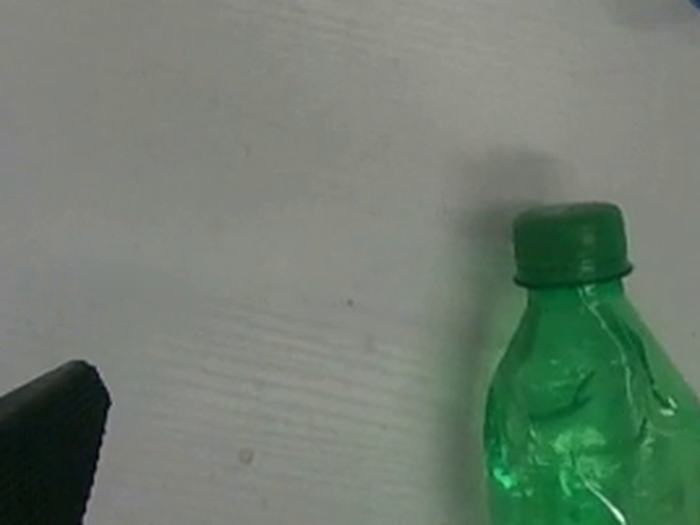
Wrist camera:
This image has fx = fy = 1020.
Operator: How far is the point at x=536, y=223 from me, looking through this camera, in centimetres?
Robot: Around 26.7 cm.
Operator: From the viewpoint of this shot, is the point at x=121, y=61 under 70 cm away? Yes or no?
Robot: Yes.
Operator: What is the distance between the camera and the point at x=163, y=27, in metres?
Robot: Around 0.270 m.
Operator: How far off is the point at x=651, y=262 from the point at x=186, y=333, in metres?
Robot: Around 0.140 m.
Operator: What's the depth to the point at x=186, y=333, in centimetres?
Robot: Around 28.4 cm.
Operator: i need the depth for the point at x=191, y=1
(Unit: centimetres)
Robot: Around 27.0 cm.
